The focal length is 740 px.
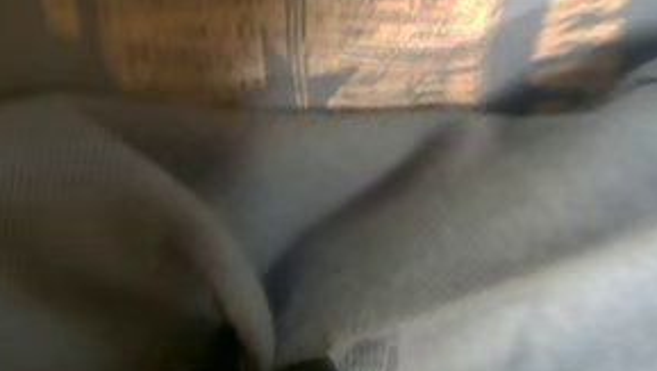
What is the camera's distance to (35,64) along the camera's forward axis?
93mm

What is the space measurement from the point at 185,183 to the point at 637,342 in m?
0.076

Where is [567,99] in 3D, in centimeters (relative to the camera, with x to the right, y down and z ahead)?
(3.4, -1.3, 10.8)

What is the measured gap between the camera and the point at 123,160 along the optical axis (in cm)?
9.7

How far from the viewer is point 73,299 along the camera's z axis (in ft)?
0.344

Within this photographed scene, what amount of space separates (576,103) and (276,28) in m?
0.046

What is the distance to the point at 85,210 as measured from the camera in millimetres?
98

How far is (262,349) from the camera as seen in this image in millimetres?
106

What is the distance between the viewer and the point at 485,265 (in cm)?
11.1

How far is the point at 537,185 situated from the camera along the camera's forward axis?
0.109 metres

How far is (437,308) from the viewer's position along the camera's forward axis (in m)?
0.113

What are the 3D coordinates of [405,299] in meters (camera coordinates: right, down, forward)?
(0.011, 0.016, 0.111)

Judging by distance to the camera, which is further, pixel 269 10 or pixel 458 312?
pixel 458 312

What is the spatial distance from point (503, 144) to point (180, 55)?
47 mm

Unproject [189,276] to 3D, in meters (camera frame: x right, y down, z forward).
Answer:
(-0.020, 0.013, 0.105)

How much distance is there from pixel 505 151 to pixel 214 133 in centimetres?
4.1

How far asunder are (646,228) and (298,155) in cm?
5.2

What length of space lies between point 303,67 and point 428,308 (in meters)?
0.041

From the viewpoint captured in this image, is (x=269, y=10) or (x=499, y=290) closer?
(x=269, y=10)

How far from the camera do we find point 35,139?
0.094 meters
